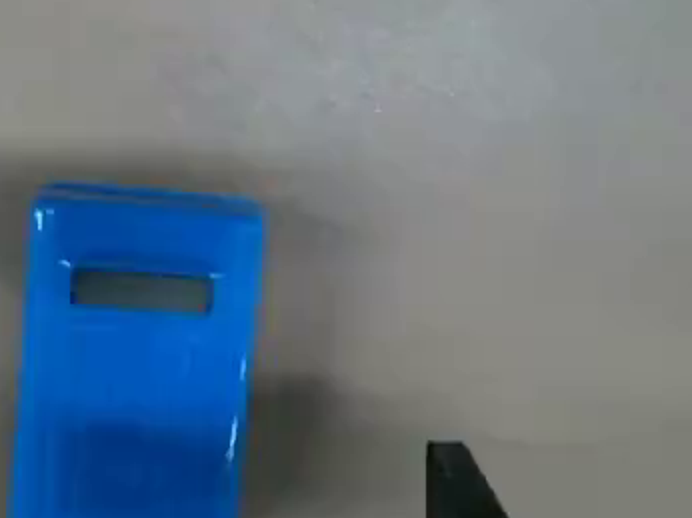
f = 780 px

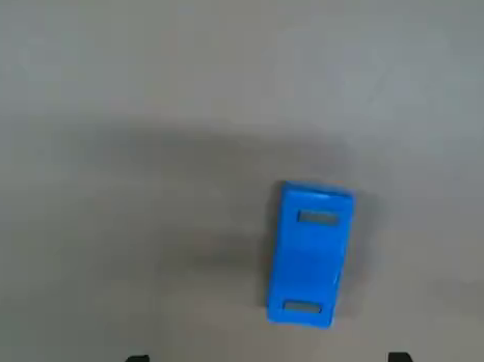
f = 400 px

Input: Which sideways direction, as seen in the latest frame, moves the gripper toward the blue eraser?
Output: right
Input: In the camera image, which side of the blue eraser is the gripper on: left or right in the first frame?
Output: right
